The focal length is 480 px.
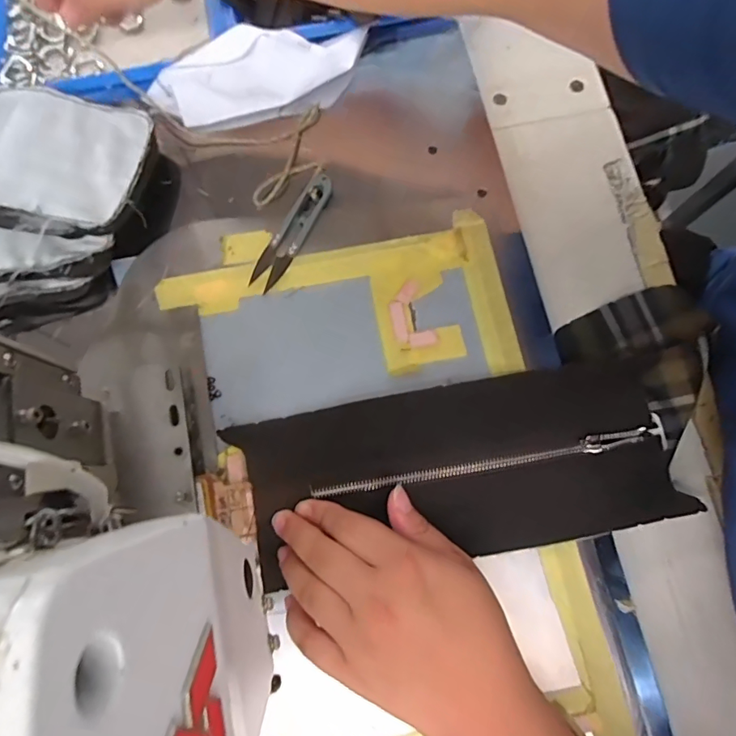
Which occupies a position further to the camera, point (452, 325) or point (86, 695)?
point (452, 325)

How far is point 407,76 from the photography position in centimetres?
45.2

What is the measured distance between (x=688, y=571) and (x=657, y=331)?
0.568ft

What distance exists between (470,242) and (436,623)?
26.3 cm

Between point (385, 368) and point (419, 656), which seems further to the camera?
point (385, 368)

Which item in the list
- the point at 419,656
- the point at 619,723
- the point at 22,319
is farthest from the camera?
the point at 22,319

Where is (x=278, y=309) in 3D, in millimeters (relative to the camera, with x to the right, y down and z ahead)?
(-68, -44, 363)

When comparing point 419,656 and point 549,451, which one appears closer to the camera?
point 419,656

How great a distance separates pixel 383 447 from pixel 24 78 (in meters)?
0.452

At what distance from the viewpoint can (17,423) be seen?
0.785 ft

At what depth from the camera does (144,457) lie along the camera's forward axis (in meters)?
0.318

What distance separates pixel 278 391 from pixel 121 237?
176mm

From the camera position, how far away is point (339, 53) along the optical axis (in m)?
0.406

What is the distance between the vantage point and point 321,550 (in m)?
0.285

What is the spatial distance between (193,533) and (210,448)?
20.6 centimetres

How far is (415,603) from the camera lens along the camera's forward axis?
10.17 inches

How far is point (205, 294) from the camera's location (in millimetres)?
362

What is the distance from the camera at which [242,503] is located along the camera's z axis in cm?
32.1

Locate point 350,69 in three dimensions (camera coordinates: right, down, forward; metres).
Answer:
(-0.015, -0.247, 0.407)

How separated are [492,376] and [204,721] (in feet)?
0.913

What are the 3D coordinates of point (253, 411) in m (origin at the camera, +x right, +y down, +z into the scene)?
(-0.082, 0.032, 0.339)

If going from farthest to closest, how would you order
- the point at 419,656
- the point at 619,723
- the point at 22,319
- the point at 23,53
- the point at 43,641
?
the point at 23,53
the point at 22,319
the point at 619,723
the point at 419,656
the point at 43,641

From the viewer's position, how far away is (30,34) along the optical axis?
0.432 m
